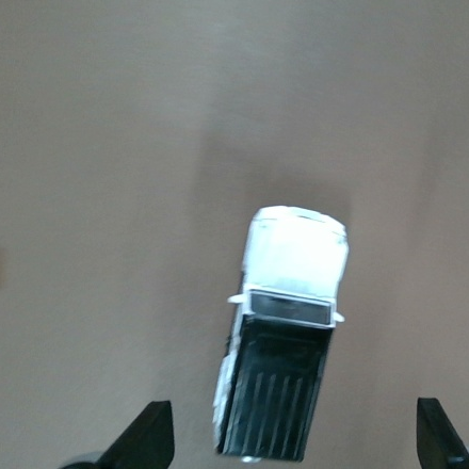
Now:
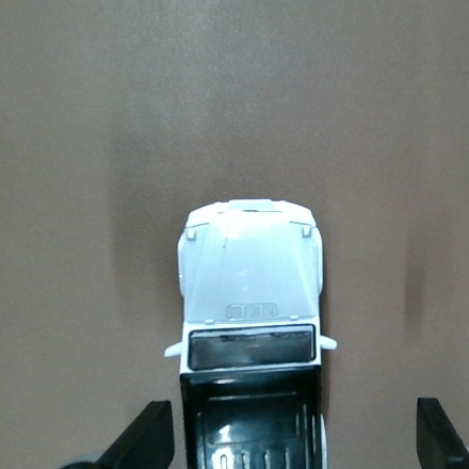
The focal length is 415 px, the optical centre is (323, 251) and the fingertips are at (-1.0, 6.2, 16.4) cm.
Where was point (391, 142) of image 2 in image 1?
[404, 189]
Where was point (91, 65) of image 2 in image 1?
[210, 88]
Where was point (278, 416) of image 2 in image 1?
[300, 355]
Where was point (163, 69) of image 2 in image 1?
[258, 103]
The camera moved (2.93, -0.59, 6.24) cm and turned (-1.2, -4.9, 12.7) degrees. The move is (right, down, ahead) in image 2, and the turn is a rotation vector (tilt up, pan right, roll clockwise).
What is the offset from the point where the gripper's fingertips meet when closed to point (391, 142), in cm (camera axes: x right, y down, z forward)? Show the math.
In image 1: (404, 189)
Lens distortion: small
With the camera's turn undone = (404, 189) rotated by (1.2, 4.9, -12.7) degrees = (425, 158)
Disparity in x = 425 − 391 = 34 px
Pixels from centre = 425 − 323 = 102 px
Depth = (focal length × move right − pixels from centre × move ahead) ÷ disparity = (415 × 2.93 − 102 × 6.24) ÷ 34 = (1215.95 − 636.48) ÷ 34 = 579.47 ÷ 34 = 17.0 cm
Right of the camera = (x − centre x) × depth ÷ focal length = (391 − 323) × 17.0 ÷ 415 = 2.8 cm
Down from the camera = (y − centre y) × depth ÷ focal length = (142 − 251) × 17.0 ÷ 415 = -4.5 cm
From the fingertips = (right, down, depth) − fingertips = (2.8, -4.5, 17.0) − (-1.0, 6.2, 16.4) = (3.8, -10.7, 0.6) cm
Between the fingers? no
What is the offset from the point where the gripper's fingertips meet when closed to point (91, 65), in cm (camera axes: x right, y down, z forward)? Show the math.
In image 1: (210, 88)
Lens distortion: small
With the camera's turn undone = (210, 88) rotated by (1.2, 4.9, -12.7) degrees = (213, 106)
Disparity in x = 213 − 91 = 122 px
Pixels from centre = 213 − 323 = -110 px
Depth = (focal length × move right − pixels from centre × move ahead) ÷ disparity = (415 × 2.93 − (-110) × 6.24) ÷ 122 = (1215.95 − (-686.4)) ÷ 122 = 1902.35 ÷ 122 = 15.6 cm
Right of the camera ≈ -8.8 cm
Down from the camera ≈ -7.2 cm
From the fingertips = (right, down, depth) − fingertips = (-8.8, -7.2, 15.6) − (-1.0, 6.2, 16.4) = (-7.8, -13.4, -0.8) cm
Between the fingers? no
